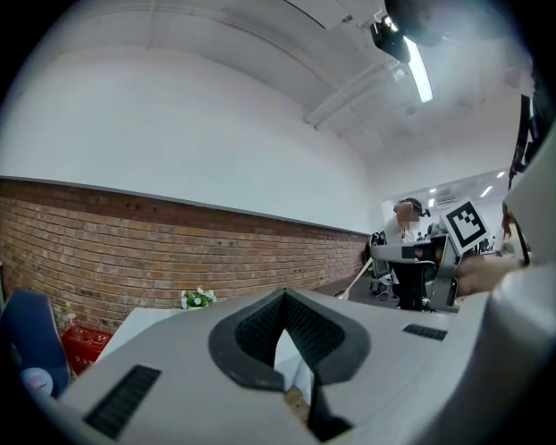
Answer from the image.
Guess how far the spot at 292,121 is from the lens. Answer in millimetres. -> 1313 mm.
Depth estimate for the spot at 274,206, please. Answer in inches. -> 39.6 in.
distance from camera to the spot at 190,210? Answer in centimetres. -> 79.9 cm.
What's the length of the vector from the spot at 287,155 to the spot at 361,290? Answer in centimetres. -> 149.2 cm.
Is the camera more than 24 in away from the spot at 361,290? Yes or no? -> Yes.
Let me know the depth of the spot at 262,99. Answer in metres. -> 1.116 m.
